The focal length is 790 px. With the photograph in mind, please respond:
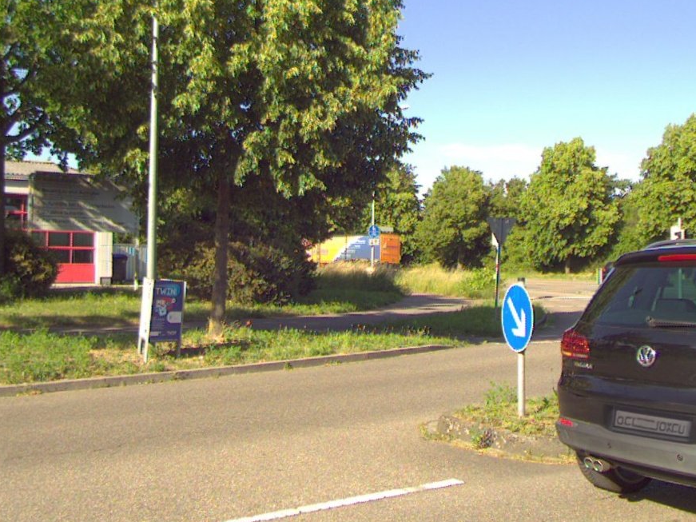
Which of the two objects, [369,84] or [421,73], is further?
[421,73]

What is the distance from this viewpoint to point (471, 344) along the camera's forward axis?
1509 cm

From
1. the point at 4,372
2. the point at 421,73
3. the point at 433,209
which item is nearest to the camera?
the point at 4,372

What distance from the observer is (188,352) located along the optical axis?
11824 mm

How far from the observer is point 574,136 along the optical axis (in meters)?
70.9

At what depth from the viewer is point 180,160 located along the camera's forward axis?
1344cm

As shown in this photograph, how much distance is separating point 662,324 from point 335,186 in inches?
374

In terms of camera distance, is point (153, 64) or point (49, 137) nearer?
point (153, 64)

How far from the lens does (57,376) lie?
387 inches

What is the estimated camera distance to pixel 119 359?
35.3 ft

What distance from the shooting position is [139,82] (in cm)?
1221

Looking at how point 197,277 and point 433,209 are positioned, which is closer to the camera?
point 197,277

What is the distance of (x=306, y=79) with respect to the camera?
12370 mm

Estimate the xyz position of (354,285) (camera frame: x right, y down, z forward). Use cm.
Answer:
(20, 89, 2984)

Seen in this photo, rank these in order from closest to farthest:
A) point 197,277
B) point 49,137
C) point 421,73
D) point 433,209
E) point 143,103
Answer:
point 143,103, point 421,73, point 49,137, point 197,277, point 433,209

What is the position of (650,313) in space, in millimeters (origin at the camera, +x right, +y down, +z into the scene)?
(1686, 284, 4545)

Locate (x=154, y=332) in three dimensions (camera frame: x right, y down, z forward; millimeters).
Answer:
(-2878, 1013, 11522)

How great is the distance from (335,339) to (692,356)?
1026 centimetres

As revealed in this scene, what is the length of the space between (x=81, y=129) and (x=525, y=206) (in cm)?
6484

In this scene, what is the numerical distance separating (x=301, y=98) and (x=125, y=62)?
8.90ft

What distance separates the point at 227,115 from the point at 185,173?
1512 millimetres

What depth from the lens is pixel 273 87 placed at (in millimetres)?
11777

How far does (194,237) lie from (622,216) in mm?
60562
